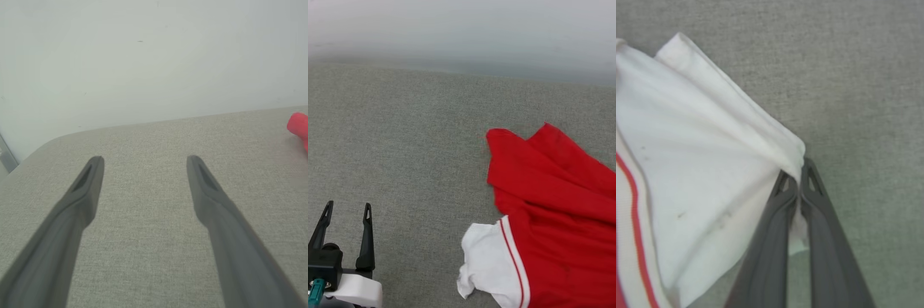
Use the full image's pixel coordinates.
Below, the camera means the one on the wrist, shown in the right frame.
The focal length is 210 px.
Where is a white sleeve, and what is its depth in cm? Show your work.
Position in the image: (695, 141)
Endpoints: (645, 178), (795, 134)
Apparent size = √((795 − 645)² + (178 − 134)²) = 156 px
True size ≈ 8.1 cm
Distance from the camera = focal length × true size ÷ apparent size = 210 × 8.1 ÷ 156 = 10.9 cm
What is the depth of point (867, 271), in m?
0.11
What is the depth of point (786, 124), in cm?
10.9
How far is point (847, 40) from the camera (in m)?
0.12
